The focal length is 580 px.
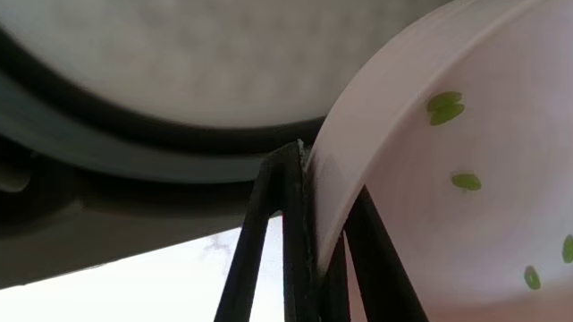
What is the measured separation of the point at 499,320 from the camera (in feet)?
0.61

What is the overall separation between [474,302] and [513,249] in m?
0.02

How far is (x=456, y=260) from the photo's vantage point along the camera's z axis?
18.3 centimetres

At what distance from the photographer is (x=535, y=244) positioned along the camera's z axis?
0.19 metres

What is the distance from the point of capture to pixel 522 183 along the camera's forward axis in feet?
0.58

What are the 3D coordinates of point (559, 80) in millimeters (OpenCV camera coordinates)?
(72, -21, 161)

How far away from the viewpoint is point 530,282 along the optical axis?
0.619 ft

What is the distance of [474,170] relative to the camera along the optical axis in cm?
17.1

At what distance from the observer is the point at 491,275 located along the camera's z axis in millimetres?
187

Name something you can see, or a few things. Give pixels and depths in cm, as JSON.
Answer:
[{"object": "pale pink bowl", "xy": [566, 130], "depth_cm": 17.0}]

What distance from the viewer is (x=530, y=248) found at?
18.6 centimetres

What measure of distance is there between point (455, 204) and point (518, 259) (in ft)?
0.10

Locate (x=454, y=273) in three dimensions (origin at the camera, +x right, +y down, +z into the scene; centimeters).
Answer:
(5.2, 3.5, 18.4)
